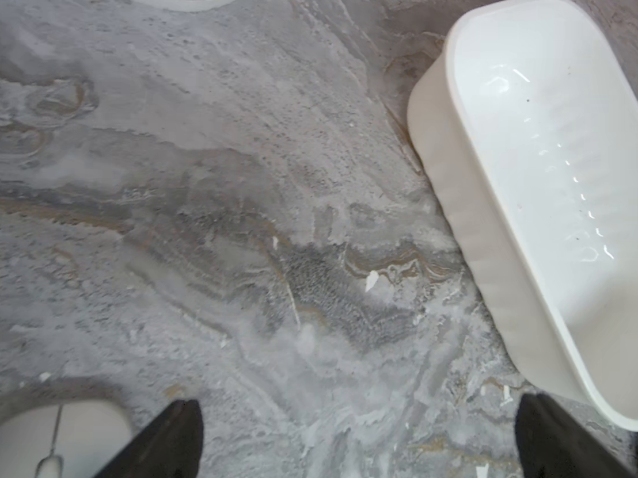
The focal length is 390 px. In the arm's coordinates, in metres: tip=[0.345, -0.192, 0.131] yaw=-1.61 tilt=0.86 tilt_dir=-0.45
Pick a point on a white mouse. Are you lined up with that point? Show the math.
White mouse: at (49, 449)
Going straight down, the gripper lands at: (263, 363)
Gap right in the picture ≈ -0.080 m
Gap up in the picture ≈ -0.022 m
Picture right, in the arm's axes = (cos(yaw), sin(yaw)) = (cos(-1.61), sin(-1.61)) = (-0.039, -0.999)
Picture up, in the arm's axes = (-sin(yaw), cos(yaw)) = (0.999, -0.039)
Move = gap right · picture right + gap up · picture up = -0.080 · (-0.039, -0.999) + (-0.022) · (0.999, -0.039) = (-0.019, 0.081) m
Goal = tip + move = (0.345, -0.192) + (-0.019, 0.081) = (0.326, -0.111) m
Length of the move = √((-0.019)² + 0.081²) = 0.083 m
Lined up (within 0.02 m)? 0.083 ≥ 0.02, so no
